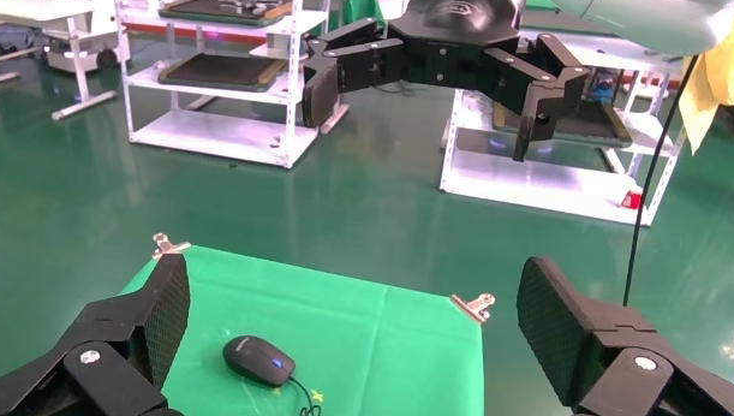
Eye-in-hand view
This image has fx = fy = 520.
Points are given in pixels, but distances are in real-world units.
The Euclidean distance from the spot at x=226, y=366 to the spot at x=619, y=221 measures 2232 millimeters.
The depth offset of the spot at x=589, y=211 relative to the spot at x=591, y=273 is 376 millimeters.
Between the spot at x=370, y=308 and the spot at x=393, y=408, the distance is 195 millimeters.
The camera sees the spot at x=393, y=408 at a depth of 685 millimeters.
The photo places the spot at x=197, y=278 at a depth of 863 millimeters.
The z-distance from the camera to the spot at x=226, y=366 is 711 millimeters.
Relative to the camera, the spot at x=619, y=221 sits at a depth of 2485 millimeters.
